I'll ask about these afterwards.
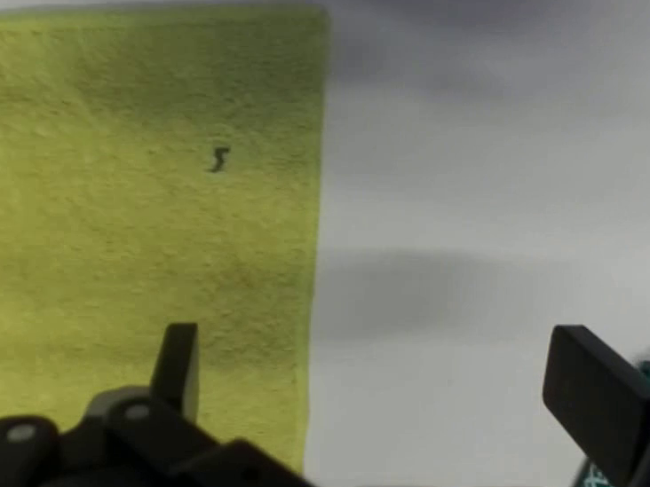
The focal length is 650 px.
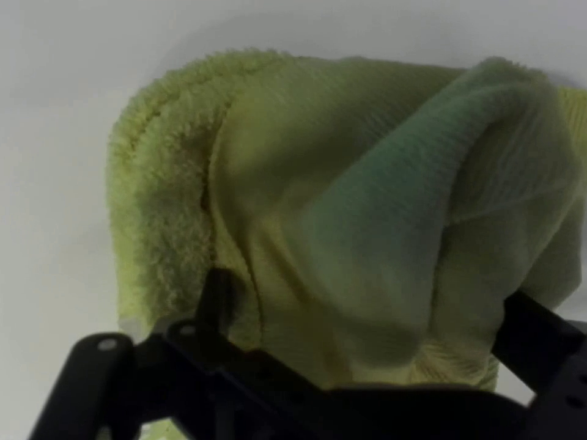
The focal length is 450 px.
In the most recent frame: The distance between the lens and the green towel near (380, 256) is 12.8 centimeters.
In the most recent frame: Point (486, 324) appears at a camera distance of 13.8 centimeters.
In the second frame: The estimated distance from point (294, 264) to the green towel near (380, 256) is 2.9 centimeters.
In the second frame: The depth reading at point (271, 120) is 14.1 centimeters.
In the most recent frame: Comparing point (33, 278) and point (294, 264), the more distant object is point (33, 278).
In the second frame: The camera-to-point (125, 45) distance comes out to 16.2 centimeters.
